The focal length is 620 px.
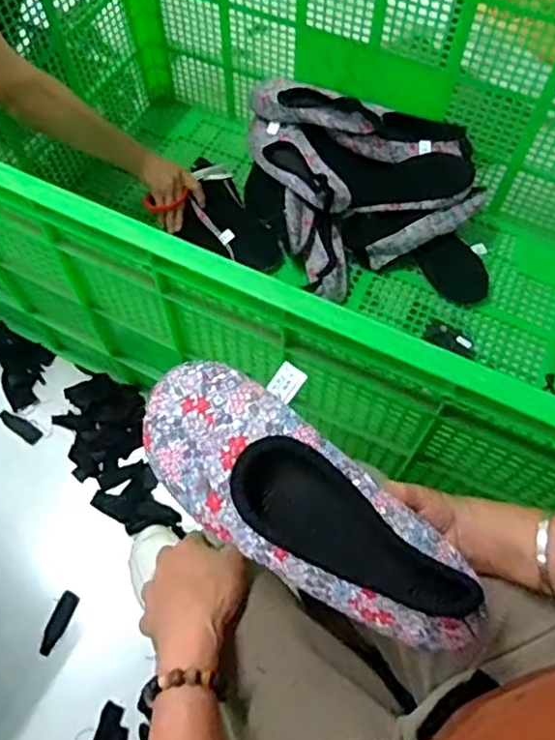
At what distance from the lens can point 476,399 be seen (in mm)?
516

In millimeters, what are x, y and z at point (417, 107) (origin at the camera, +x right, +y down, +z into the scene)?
(264, -496, 1095)

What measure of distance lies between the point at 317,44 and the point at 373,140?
210 mm

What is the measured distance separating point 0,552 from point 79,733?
0.870ft

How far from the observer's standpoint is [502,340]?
1110mm

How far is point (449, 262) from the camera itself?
1.12 meters

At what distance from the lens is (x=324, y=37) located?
3.436 feet

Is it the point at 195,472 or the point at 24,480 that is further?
the point at 24,480

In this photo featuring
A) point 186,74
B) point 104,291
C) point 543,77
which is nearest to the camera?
point 104,291

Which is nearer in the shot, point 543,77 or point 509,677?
point 509,677

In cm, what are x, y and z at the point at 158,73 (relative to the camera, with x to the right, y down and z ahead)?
(-26.5, -66.2, 128.4)

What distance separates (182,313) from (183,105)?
87.0cm

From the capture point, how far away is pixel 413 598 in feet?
1.32

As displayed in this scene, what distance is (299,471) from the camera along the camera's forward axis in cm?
43.4

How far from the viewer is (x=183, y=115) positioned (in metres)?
1.34

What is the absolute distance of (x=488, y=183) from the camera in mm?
1133

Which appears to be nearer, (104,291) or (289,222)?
(104,291)

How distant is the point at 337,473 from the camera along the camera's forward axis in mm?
430

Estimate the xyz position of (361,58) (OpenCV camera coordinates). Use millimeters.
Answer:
(154, -573, 1054)

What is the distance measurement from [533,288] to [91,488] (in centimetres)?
85.5

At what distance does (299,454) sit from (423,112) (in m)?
0.89

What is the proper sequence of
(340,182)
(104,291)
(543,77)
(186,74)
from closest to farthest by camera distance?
(104,291), (543,77), (340,182), (186,74)

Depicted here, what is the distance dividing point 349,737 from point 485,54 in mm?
941
